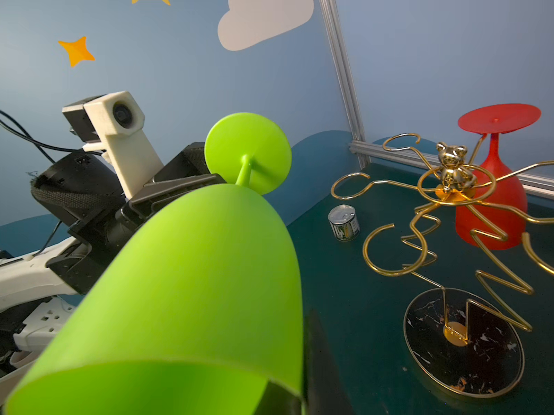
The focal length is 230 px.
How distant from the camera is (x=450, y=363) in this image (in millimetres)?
344

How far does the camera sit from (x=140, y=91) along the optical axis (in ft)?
1.916

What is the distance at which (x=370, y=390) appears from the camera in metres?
0.382

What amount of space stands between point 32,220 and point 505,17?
3.490ft

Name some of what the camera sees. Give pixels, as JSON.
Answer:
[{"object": "red wine glass", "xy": [496, 197]}]

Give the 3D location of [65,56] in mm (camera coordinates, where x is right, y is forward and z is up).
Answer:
(-445, 515, 302)

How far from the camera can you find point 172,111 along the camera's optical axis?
24.56 inches

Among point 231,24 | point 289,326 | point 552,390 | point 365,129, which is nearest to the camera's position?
point 289,326

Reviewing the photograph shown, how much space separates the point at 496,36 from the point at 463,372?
55.0 centimetres

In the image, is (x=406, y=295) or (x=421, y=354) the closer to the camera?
(x=421, y=354)

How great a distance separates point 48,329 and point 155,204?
37.7cm

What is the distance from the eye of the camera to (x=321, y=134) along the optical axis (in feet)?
2.663

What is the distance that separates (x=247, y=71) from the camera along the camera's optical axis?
657 mm

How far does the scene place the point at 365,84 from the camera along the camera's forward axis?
2.361 ft

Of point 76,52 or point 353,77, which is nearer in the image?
point 76,52

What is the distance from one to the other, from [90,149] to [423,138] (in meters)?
0.746

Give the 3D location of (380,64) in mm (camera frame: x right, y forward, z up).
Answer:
(303, 634, 395)

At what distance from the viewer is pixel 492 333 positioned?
343 mm
